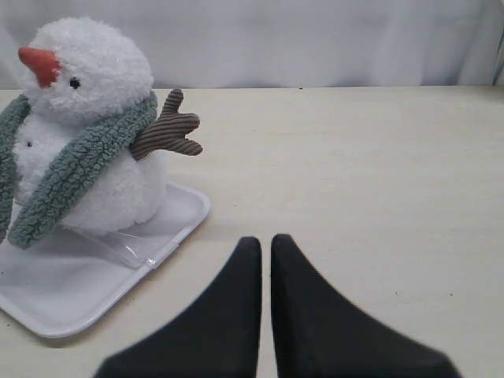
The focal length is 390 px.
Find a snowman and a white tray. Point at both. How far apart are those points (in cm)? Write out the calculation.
Snowman: pixel (88, 75), depth ≈ 31.4 cm
White tray: pixel (60, 283), depth ≈ 33.8 cm
Gap in the image plane ≈ 17.8 cm
Depth gap = 33.8 - 31.4 = 2.4 cm
Distance = sqrt(gap in the image plane^2 + depth gap^2) = sqrt(17.8^2 + 2.4^2) = 18.0 cm
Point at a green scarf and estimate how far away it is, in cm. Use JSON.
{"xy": [81, 161], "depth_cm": 30.3}
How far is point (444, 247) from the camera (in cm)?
38.5
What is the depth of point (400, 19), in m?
0.658
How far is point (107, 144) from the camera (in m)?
0.314
